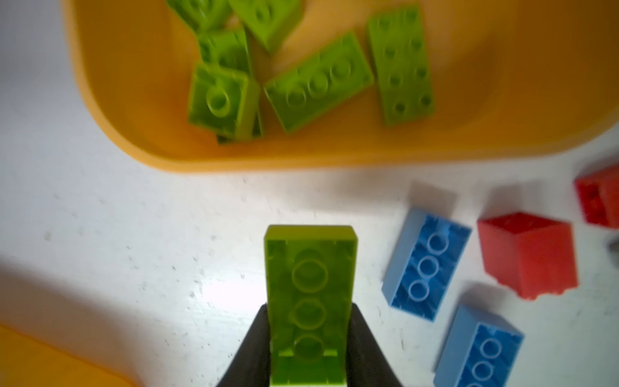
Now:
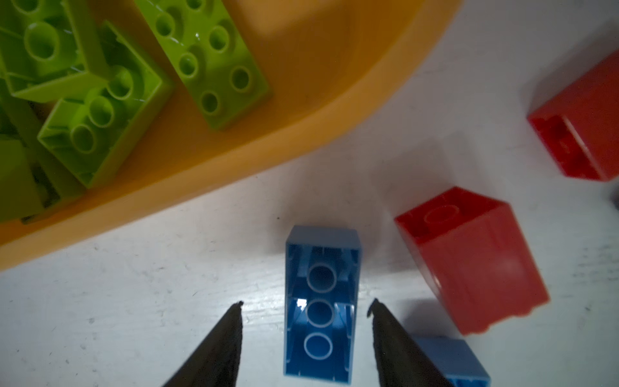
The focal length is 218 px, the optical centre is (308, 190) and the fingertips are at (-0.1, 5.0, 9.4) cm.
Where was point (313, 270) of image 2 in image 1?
[433, 237]
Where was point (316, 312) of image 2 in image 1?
[425, 266]
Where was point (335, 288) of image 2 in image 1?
[444, 252]
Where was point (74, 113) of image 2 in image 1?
[292, 77]
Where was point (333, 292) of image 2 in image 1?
[441, 255]
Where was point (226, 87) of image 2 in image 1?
[413, 102]
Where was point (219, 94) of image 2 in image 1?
[408, 105]
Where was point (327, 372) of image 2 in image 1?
[419, 310]
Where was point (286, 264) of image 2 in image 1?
[423, 226]
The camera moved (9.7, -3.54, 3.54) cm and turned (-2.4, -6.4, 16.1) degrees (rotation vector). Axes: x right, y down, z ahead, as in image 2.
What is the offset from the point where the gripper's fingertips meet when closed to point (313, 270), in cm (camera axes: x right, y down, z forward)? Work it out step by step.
Match in image 1: (433, 237)
Lens distortion: small
Without the rotation = (433, 237) rotated by (2.4, 6.4, -16.1) degrees = (474, 188)
Parallax in x = 474 - 313 = 161 px
Pixels from centre = 474 - 308 = 166 px
Depth = (focal length * move right - pixels from centre * move ahead) / parallax = (218 * 9.7 - 166 * 3.54) / 161 = (2114.6 - 587.64) / 161 = 1526.96 / 161 = 9.5 cm
Right of the camera ~ 0.2 cm
Down from the camera ~ 3.3 cm
From the fingertips = (right, down, depth) - fingertips = (0.2, 3.3, 9.5) - (-0.1, 5.0, 9.4) = (0.3, -1.7, 0.1) cm
Would the fingertips close on that exact spot? maybe
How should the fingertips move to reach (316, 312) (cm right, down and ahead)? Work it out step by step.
Match in image 1: (425, 266)
Lens distortion: small
Without the rotation = (425, 266) rotated by (2.4, 6.4, -16.1) degrees = (474, 220)
Parallax in x = 474 - 316 = 158 px
Pixels from centre = 474 - 308 = 166 px
Depth = (focal length * move right - pixels from centre * move ahead) / parallax = (218 * 9.7 - 166 * 3.54) / 158 = (2114.6 - 587.64) / 158 = 1526.96 / 158 = 9.7 cm
Right of the camera ~ 0.3 cm
Down from the camera ~ 5.1 cm
From the fingertips = (right, down, depth) - fingertips = (0.3, 5.1, 9.7) - (-0.1, 5.0, 9.4) = (0.4, 0.1, 0.3) cm
Would the fingertips close on that exact spot? yes
